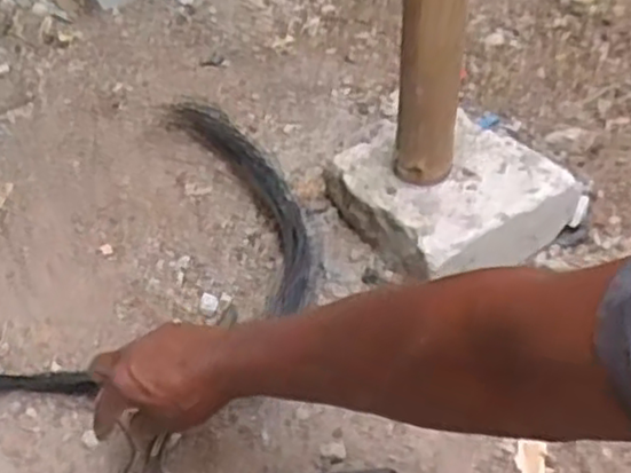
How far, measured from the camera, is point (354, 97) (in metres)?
1.021

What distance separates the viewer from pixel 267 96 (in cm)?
101.8

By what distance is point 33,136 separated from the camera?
0.999m

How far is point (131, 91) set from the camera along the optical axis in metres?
1.063

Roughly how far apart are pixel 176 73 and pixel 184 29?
0.416 ft

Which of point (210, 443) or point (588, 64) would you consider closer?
point (210, 443)

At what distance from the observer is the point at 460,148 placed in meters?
0.818

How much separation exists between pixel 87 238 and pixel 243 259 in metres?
0.179

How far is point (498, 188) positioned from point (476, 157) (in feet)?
0.197

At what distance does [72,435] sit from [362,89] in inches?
22.96

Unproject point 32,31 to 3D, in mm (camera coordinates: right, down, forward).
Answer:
(-431, -313, 1176)

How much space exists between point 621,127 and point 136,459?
0.690 metres

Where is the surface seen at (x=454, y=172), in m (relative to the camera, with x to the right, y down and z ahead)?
(0.137, -0.064, 0.783)

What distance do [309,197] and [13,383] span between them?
1.176ft

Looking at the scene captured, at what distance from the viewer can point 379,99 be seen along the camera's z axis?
1005 mm

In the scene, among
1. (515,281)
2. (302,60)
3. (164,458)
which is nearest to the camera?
(515,281)

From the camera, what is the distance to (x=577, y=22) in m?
1.167

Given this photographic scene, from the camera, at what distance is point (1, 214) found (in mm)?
877

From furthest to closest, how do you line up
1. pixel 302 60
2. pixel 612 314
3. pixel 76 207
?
1. pixel 302 60
2. pixel 76 207
3. pixel 612 314

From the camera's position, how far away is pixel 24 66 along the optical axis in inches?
43.87

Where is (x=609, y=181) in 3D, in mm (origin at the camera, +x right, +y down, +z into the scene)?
(330, -62, 892)

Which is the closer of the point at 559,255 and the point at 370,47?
the point at 559,255

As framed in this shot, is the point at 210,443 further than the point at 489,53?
No
